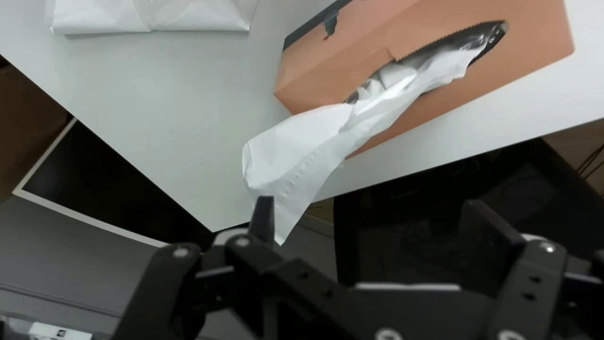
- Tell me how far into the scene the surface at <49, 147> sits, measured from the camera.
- It's roughly 117.4 centimetres from the lens.
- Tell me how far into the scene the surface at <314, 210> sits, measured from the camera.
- It's roughly 175.5 centimetres from the lens.
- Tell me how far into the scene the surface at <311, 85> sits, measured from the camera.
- It's roughly 31.9 centimetres from the lens.
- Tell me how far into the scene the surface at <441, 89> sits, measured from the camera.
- It's roughly 31.0 centimetres from the lens.
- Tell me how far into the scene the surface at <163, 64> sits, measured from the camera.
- It's roughly 45.4 centimetres from the lens.
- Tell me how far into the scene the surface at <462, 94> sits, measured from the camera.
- It's roughly 31.2 centimetres from the lens.
